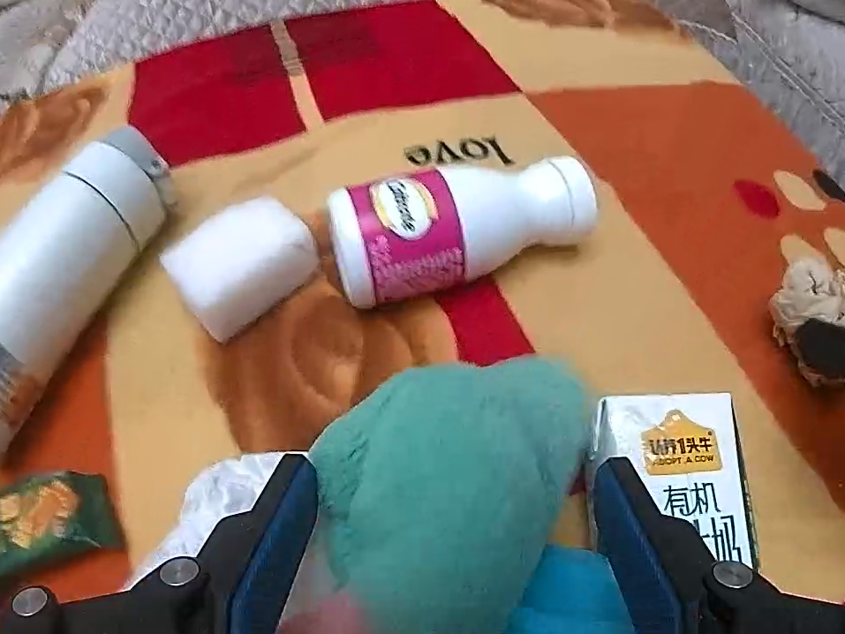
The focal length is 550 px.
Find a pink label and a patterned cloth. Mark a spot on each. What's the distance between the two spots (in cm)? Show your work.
Pink label: at (411, 223), depth ≈ 19.7 cm
Patterned cloth: at (298, 108), depth ≈ 31.3 cm
Gap in the image plane ≈ 13.2 cm
Depth gap = 31.3 - 19.7 = 11.6 cm
Distance = √(gap in the image plane² + depth gap²) = √(13.2² + 11.6²) = 17.6 cm
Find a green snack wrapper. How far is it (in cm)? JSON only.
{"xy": [48, 518], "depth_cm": 15.5}
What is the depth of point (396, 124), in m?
0.301
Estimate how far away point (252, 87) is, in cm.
32.9
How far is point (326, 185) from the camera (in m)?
0.271
